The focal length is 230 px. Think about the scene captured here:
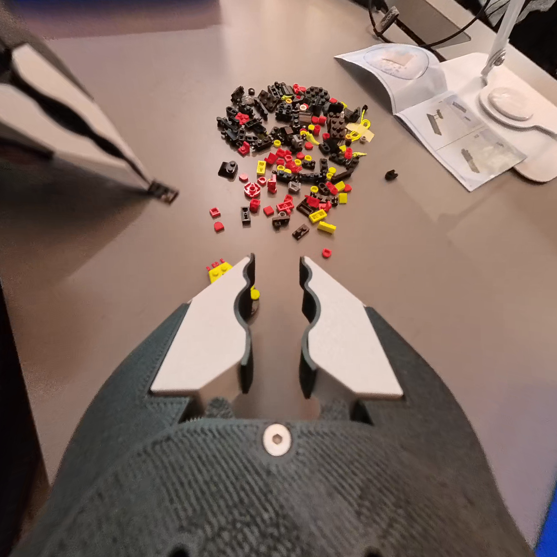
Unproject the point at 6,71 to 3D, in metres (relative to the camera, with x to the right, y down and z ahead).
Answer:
(-0.181, -0.137, 0.155)

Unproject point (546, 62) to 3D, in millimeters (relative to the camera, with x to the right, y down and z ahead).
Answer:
(1504, -1211, 1312)

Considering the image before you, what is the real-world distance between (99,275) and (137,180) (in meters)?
0.087

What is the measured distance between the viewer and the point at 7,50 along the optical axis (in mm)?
148

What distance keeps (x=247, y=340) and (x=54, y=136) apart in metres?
0.198

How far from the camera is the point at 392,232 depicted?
23.5 centimetres

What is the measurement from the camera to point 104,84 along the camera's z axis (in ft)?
0.852

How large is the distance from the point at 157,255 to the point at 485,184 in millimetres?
365

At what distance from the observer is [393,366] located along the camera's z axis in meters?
0.070

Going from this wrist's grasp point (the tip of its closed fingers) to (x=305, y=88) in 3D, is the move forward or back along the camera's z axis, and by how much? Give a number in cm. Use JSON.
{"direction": "forward", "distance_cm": 13.9}

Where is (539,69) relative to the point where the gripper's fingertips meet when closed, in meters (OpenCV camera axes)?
(0.421, -0.323, 0.225)

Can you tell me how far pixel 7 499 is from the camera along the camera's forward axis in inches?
5.51

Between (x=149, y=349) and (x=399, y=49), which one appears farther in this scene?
(x=399, y=49)

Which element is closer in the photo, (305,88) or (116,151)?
(116,151)

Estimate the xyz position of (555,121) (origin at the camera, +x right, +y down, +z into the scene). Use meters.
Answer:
(0.383, -0.217, 0.323)

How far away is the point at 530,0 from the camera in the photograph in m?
1.277

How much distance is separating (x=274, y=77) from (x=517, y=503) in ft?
1.535

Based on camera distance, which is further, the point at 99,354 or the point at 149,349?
the point at 99,354

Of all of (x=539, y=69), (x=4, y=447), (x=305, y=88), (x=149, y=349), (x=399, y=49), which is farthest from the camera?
(x=539, y=69)

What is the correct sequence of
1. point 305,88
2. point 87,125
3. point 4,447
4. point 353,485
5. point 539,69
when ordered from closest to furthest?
point 353,485
point 4,447
point 87,125
point 305,88
point 539,69

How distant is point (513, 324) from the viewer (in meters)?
0.213

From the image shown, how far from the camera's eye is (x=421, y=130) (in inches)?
11.41

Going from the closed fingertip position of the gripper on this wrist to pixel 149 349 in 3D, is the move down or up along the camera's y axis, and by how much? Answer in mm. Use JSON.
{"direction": "down", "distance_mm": 37}

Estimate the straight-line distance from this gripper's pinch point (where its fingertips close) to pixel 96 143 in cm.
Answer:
17.4

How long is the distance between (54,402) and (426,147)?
16.75 inches

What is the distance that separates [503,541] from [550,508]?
0.742 feet

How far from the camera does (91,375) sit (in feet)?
0.531
